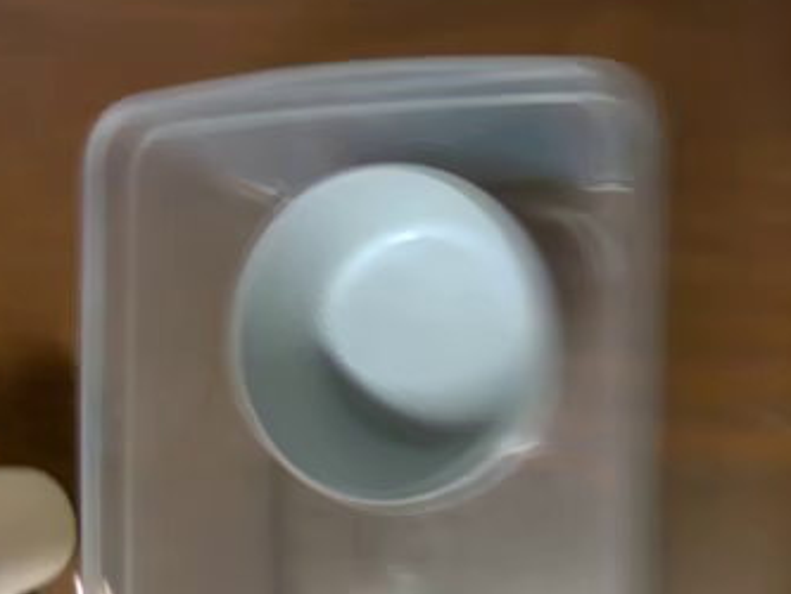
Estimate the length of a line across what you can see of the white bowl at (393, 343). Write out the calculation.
Real span ≈ 12.2 cm
Opposite edges: (394, 165), (394, 507)
Span in pixels = 507 - 165 = 342 px
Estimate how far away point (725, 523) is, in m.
0.311
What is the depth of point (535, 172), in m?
0.307
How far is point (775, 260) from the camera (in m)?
0.301
